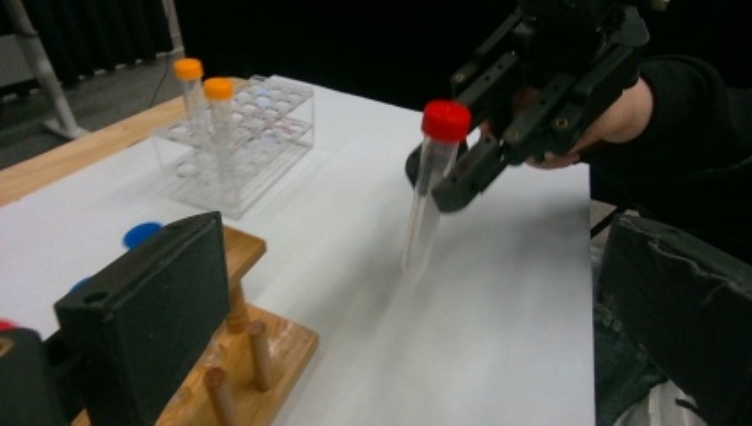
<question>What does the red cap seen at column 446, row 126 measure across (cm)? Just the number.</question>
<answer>2.0</answer>
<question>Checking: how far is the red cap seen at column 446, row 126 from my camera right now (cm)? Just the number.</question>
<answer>16.7</answer>
